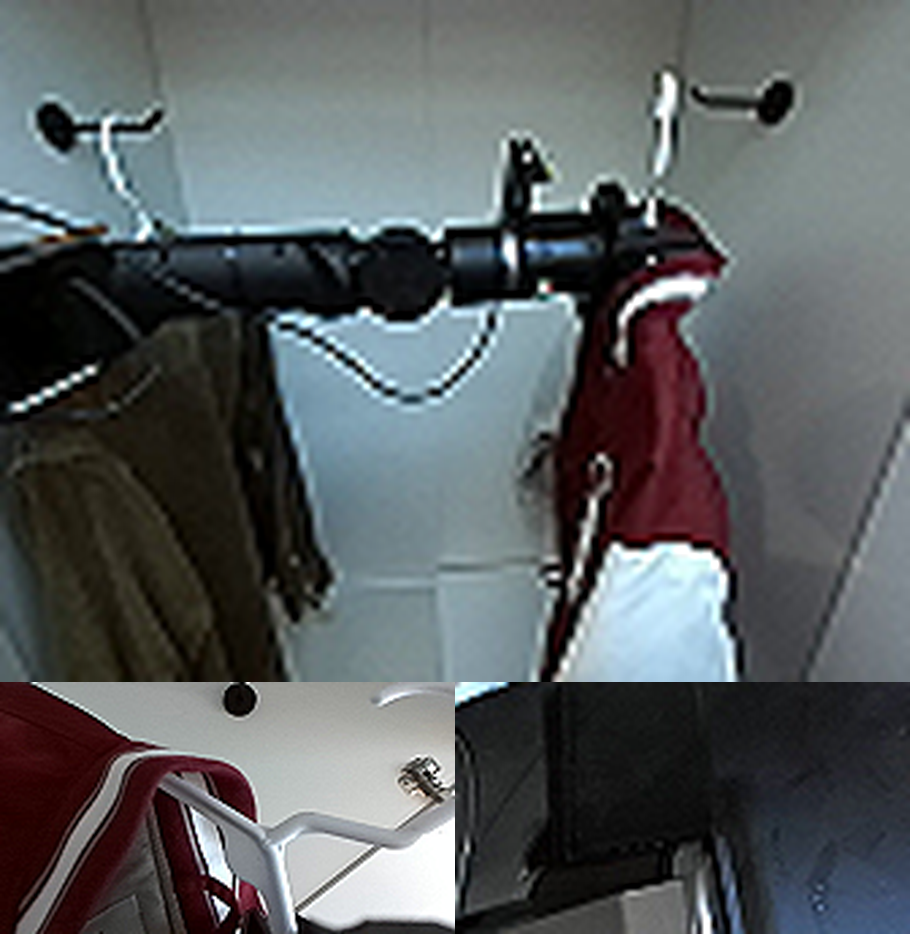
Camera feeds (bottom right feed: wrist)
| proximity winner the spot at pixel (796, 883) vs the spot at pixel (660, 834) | spot at pixel (796, 883) |
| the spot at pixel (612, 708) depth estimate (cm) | 51 |
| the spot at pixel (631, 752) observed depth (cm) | 49 |
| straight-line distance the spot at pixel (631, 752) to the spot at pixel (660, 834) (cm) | 11 |
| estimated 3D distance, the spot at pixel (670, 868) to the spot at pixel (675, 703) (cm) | 23 |
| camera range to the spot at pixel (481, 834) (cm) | 49 |
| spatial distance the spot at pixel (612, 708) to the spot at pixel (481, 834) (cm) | 22 |
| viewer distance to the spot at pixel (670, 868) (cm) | 33 |
